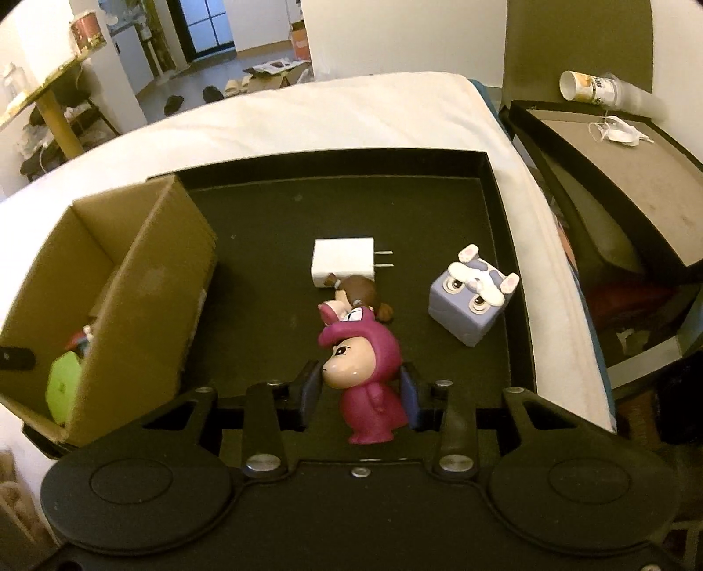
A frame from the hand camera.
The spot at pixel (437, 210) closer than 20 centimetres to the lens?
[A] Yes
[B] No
B

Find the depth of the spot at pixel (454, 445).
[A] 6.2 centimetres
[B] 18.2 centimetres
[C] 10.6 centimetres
A

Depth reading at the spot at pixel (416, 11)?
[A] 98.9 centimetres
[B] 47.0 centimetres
A

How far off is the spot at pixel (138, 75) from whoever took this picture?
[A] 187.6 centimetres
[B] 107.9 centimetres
A

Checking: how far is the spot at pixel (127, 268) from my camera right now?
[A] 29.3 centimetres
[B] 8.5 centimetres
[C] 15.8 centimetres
C

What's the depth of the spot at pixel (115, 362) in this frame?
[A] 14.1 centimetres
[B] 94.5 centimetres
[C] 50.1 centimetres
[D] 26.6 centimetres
A

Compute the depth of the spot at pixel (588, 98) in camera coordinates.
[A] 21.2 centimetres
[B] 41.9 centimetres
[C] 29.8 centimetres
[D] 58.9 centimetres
B

